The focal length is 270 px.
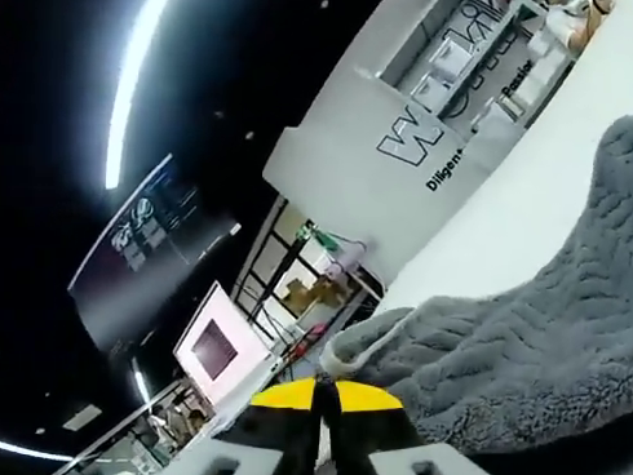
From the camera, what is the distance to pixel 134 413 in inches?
168.62

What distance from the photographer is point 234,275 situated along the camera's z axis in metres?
5.025

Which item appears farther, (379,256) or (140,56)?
(379,256)

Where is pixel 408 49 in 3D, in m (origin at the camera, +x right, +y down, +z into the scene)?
(0.779, -1.652, 1.852)

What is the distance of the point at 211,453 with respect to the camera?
51 millimetres

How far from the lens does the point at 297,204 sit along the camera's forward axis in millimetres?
3259

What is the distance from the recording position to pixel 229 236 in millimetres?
657

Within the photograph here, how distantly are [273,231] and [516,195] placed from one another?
4.053 meters

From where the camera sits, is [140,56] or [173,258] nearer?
[173,258]

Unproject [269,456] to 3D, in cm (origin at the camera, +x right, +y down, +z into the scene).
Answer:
(-1.3, 5.7, 5.3)

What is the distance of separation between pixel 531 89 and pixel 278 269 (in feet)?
13.883

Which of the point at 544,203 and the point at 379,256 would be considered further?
the point at 379,256

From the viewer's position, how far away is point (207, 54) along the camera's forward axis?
181.4 cm

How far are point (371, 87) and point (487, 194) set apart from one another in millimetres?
2313

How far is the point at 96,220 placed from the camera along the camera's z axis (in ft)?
6.779

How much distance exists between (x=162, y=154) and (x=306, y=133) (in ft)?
5.301

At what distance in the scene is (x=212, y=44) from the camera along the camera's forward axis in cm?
176.1
